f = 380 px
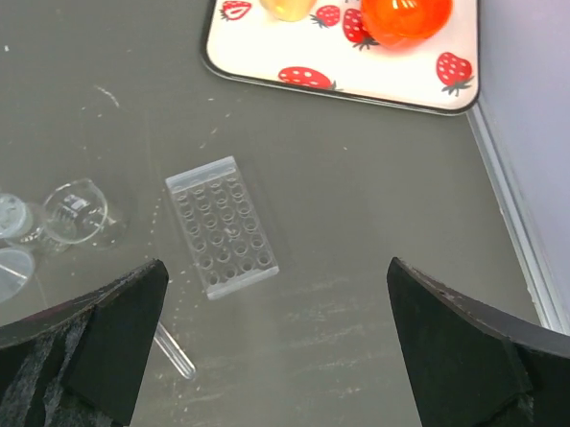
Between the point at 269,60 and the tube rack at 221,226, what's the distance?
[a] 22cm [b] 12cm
a
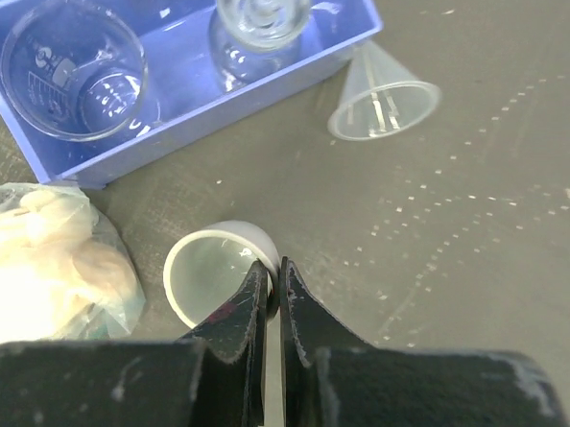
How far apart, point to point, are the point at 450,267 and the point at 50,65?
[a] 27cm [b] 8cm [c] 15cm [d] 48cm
a
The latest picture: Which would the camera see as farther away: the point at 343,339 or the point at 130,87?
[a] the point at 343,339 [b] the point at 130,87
b
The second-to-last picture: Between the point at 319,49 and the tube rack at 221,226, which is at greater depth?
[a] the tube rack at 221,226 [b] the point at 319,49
b
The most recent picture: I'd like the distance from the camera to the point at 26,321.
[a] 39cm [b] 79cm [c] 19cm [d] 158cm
c
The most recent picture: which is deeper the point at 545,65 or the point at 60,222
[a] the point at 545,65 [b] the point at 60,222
a
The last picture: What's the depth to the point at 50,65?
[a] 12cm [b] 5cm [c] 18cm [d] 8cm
c
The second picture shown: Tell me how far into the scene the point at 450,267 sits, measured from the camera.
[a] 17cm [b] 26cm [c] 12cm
b
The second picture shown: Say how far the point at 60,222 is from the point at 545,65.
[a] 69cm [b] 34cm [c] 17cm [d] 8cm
b
